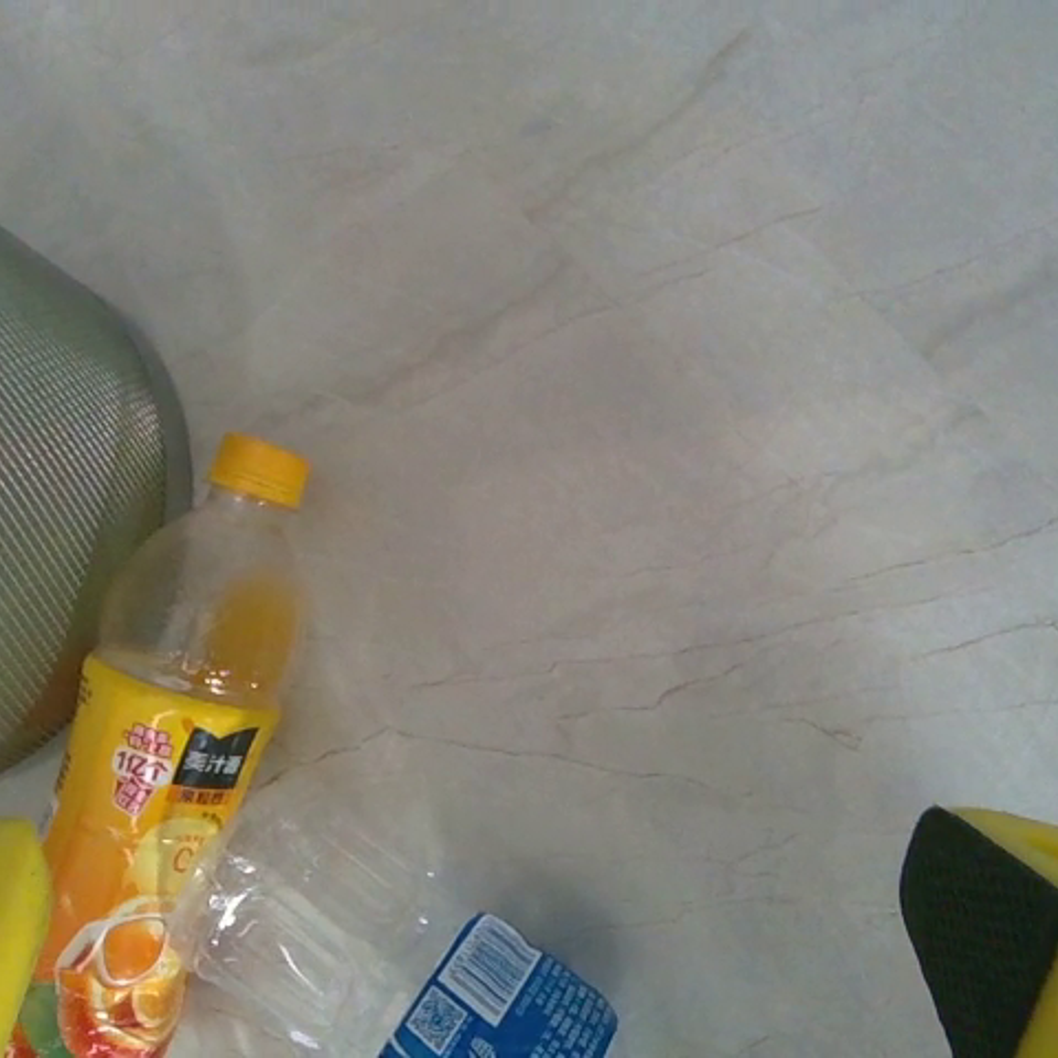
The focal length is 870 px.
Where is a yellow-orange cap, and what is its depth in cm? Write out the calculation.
Location: (247, 463)
Endpoints: (216, 456), (305, 482)
Span in the image = sqrt((305 - 216)^2 + (482 - 456)^2) = 93 px
Physical span: about 2.9 cm
Distance = focal length * physical span / span in the image = 870 * 2.9 / 93 = 27.1 cm
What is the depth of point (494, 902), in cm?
27.5
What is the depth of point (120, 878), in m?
0.249
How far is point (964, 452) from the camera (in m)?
0.256
